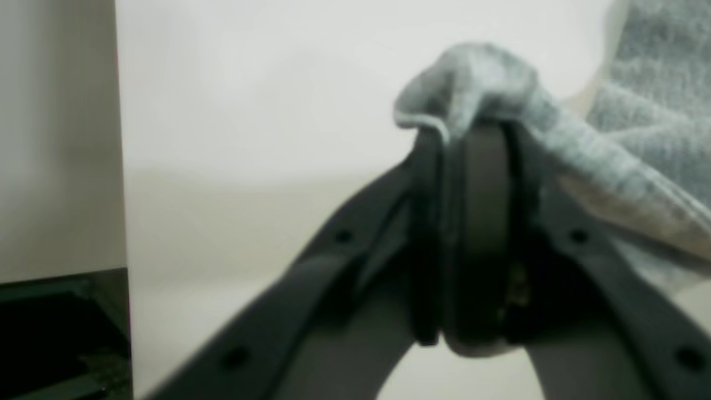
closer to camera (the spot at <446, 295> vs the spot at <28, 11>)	The spot at <446, 295>.
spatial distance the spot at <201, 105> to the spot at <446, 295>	23.6 cm.
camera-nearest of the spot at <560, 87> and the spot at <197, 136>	The spot at <560, 87>.
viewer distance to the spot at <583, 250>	7.9 cm.
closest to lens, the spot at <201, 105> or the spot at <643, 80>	The spot at <643, 80>.
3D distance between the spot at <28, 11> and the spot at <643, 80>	47.6 cm.
